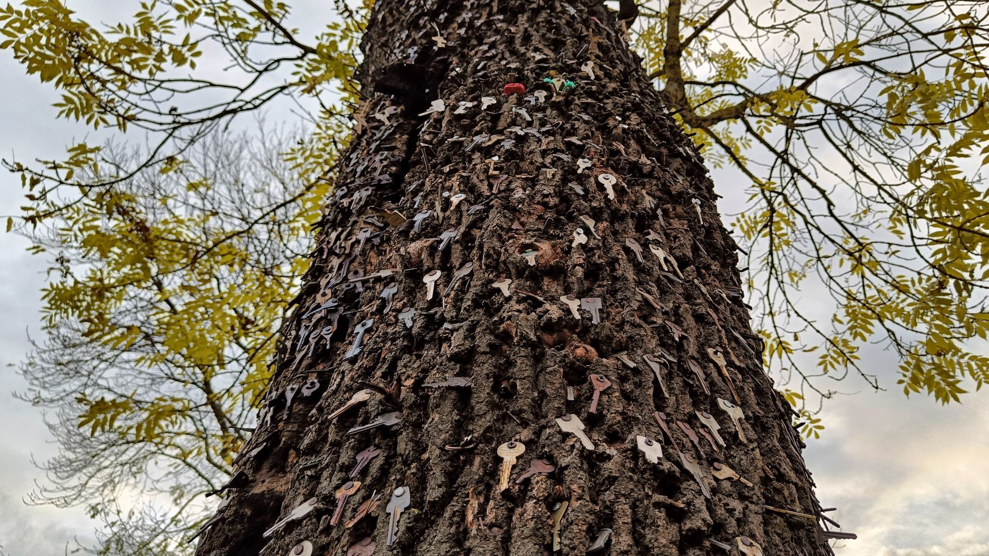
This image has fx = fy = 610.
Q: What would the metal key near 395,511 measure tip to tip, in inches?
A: Approximately 2.0 inches.
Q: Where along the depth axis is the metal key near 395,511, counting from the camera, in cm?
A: Approximately 50.7 centimetres.
